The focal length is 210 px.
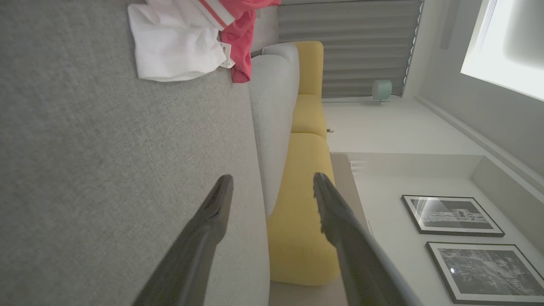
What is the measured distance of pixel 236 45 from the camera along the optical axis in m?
0.258

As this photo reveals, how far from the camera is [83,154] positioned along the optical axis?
0.335 feet

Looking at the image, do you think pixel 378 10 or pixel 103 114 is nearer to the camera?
pixel 103 114

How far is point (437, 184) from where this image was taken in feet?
6.370

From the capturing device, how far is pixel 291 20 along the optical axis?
125.61 inches

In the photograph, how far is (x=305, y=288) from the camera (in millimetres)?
1004

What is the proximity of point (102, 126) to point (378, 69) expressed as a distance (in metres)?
4.044

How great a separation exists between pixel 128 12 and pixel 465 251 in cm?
196.1

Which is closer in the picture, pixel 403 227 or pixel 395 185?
pixel 403 227

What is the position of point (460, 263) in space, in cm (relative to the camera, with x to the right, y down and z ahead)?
(120.1, 65.0, 125.6)

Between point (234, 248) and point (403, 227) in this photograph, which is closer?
point (234, 248)

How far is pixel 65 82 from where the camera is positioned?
92 millimetres

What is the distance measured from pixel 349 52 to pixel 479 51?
5.368ft

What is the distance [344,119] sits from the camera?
282.6cm

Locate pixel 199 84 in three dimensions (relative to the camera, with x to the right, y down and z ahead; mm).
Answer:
(-70, -74, 199)

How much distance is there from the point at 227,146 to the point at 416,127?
113.43 inches

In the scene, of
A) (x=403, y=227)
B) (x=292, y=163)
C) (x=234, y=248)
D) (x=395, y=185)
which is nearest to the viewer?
(x=234, y=248)

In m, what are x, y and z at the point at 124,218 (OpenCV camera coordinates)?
(-0.092, 0.035, 0.127)

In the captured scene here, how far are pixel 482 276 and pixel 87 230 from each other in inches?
73.39

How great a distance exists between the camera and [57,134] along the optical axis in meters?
0.090

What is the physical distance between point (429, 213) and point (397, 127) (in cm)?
125.0

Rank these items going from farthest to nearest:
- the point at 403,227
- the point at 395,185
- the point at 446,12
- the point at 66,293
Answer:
1. the point at 446,12
2. the point at 395,185
3. the point at 403,227
4. the point at 66,293

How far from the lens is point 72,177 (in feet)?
0.320
